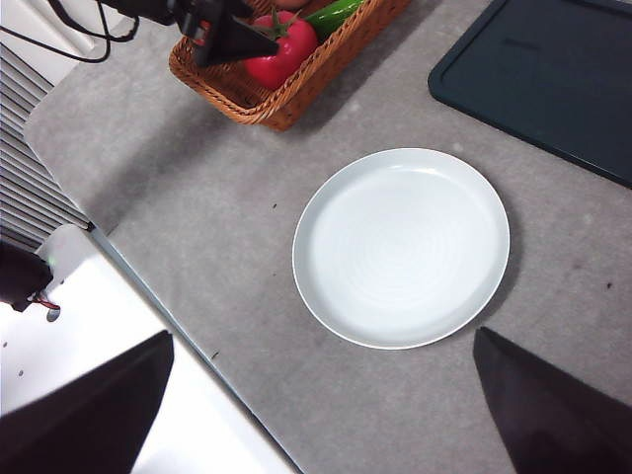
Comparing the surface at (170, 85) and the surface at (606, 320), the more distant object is the surface at (170, 85).
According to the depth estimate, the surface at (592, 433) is 3.0 inches from the camera.
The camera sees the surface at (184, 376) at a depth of 16.4 inches.
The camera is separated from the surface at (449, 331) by 13.3 inches.
